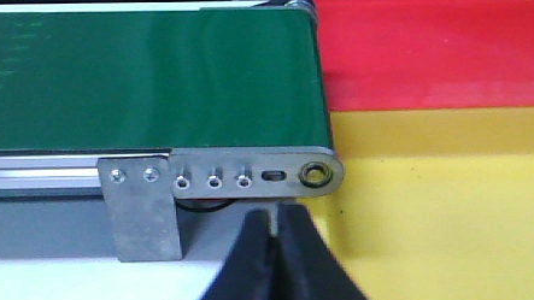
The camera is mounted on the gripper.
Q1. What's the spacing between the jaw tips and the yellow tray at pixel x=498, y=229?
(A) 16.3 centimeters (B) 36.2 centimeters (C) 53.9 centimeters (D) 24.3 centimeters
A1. (D)

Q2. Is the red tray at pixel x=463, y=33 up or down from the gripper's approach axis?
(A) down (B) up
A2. (A)

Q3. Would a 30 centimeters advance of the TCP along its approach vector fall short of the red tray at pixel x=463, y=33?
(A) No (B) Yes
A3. (B)

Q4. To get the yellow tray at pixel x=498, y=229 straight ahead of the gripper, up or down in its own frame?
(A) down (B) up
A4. (A)

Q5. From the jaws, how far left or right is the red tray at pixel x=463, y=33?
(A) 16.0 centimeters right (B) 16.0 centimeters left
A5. (A)

